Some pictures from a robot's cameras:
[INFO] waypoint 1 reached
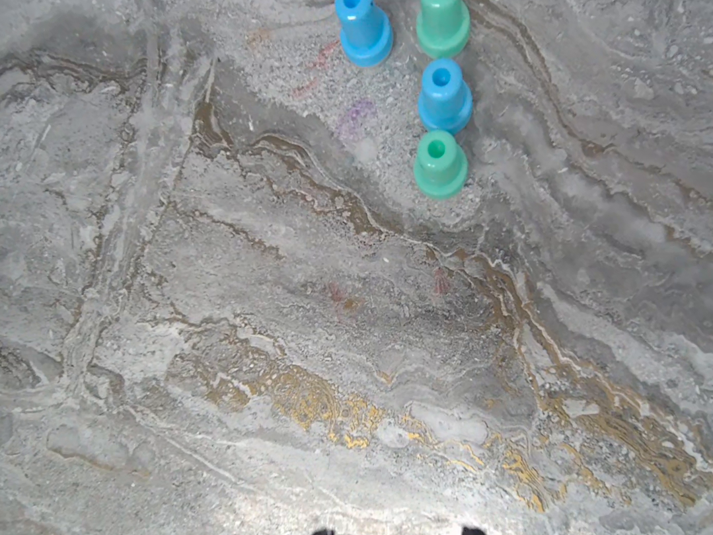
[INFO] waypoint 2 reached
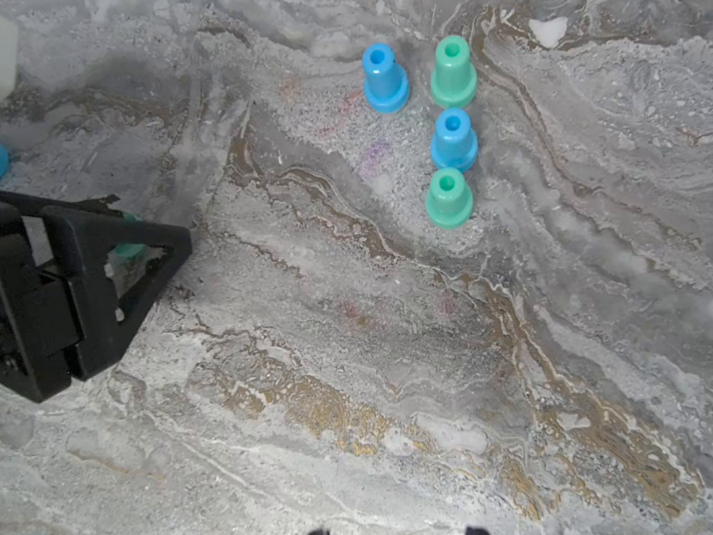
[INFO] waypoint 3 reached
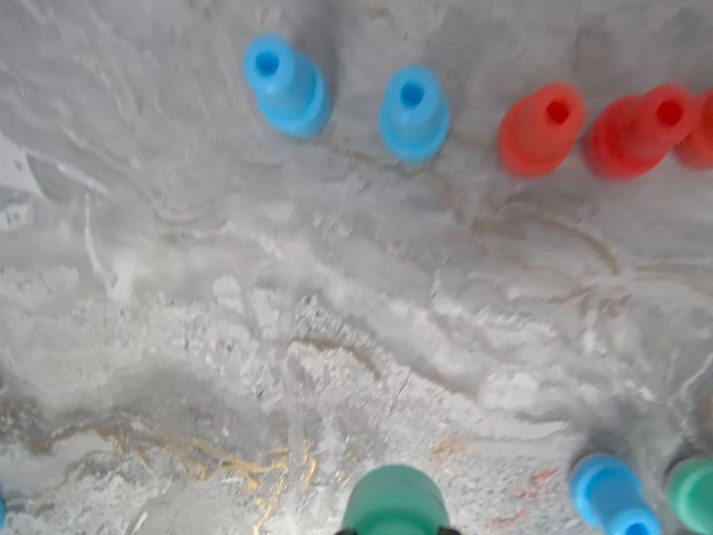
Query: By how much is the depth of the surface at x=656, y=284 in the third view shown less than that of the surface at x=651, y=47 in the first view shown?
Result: 4.0cm
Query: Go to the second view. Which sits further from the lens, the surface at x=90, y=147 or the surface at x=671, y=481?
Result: the surface at x=90, y=147
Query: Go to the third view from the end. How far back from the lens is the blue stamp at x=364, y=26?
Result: 21.3cm
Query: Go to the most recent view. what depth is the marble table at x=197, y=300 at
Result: 19.6cm
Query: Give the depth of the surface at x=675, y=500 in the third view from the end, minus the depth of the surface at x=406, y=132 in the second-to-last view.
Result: -8.4cm
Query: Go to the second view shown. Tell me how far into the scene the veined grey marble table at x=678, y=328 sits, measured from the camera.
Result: 21.0cm
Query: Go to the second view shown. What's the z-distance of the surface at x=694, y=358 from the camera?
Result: 20.6cm
